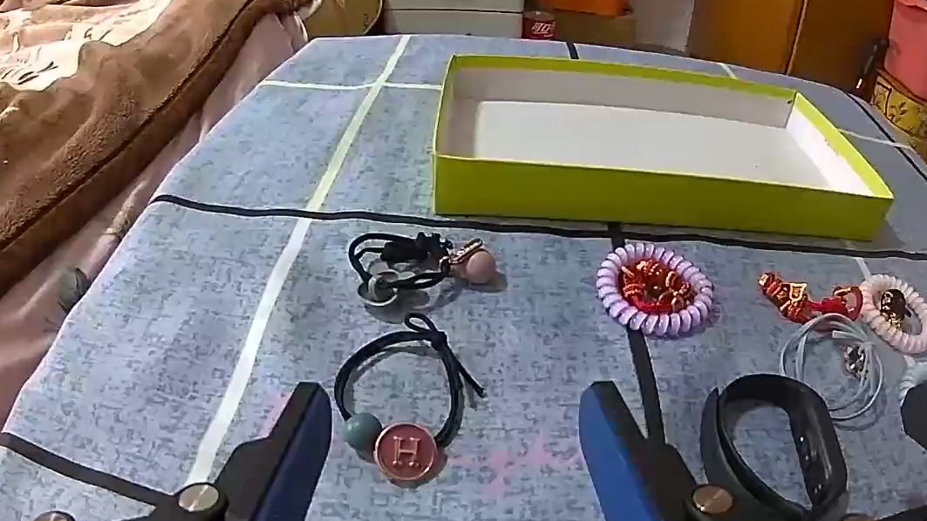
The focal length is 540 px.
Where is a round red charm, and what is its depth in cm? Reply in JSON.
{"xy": [405, 451], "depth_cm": 16.3}
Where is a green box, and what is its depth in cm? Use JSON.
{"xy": [535, 136], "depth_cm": 33.1}
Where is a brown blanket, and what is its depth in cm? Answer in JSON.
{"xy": [3, 144], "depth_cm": 44.1}
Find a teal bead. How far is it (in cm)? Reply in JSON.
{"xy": [361, 431], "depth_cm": 16.9}
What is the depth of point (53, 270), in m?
0.397
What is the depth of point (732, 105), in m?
0.357
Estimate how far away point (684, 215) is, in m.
0.255
